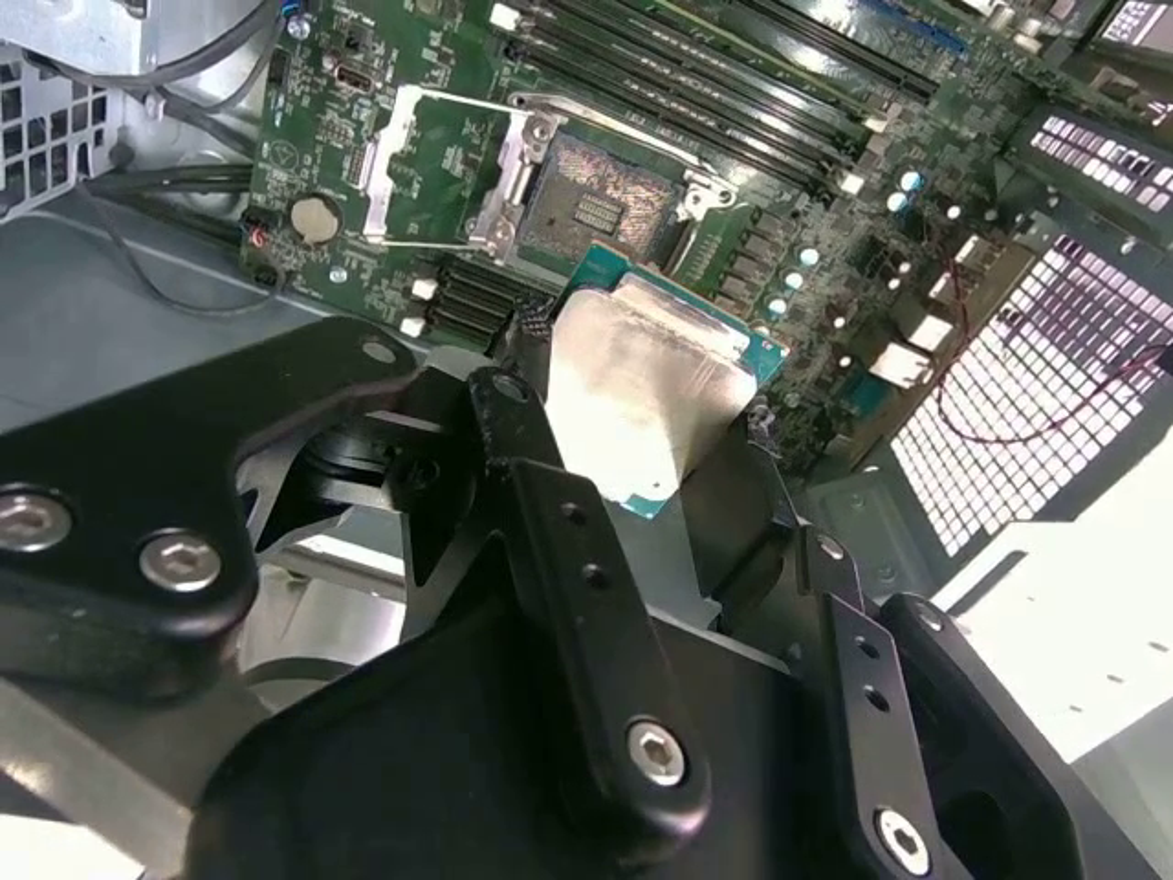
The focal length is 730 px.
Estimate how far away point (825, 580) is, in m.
0.107
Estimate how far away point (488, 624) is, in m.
0.076
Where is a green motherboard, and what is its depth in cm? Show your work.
Location: (796, 156)
Edges: (305, 37), (948, 262)
Span in the image = √((948 - 305)² + (262 - 37)²) = 681 px
True span ≈ 28.0 cm
Depth = focal length × true span / span in the image = 730 × 28.0 / 681 = 30.0 cm
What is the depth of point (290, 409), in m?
0.085
